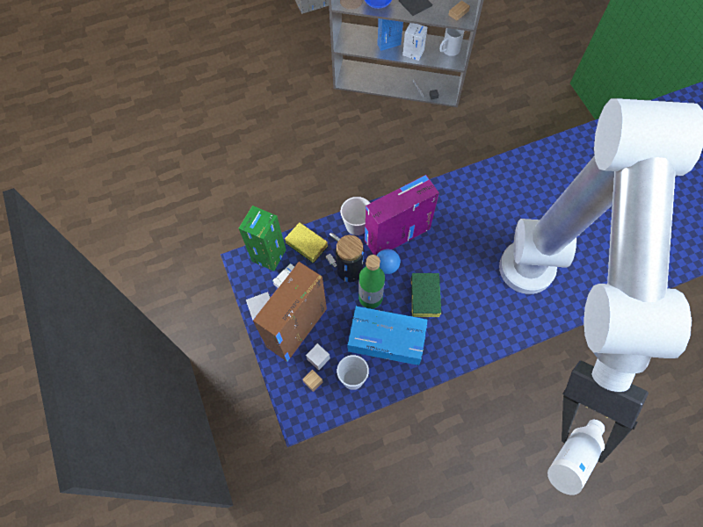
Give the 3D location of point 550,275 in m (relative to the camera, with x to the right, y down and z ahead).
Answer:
(0.500, 0.030, 1.478)

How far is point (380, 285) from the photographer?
1.360 meters

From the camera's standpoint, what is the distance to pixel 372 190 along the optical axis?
2.448 m

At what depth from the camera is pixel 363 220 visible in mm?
1580

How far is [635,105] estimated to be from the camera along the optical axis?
0.839 metres

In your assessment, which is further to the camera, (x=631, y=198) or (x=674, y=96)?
(x=674, y=96)

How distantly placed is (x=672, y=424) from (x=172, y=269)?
192.3 centimetres

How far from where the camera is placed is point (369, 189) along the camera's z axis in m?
2.450

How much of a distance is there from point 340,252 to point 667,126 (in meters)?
0.748

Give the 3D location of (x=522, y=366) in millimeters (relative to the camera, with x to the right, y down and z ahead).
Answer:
(624, 377, 2146)

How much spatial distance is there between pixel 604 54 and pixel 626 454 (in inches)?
60.81

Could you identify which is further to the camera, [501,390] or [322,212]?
[322,212]

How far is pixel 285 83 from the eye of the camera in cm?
267.5

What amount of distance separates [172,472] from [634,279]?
110.1cm

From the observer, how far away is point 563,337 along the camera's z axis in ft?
7.180

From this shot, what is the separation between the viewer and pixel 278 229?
1.423 metres

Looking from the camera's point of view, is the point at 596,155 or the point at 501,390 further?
the point at 501,390
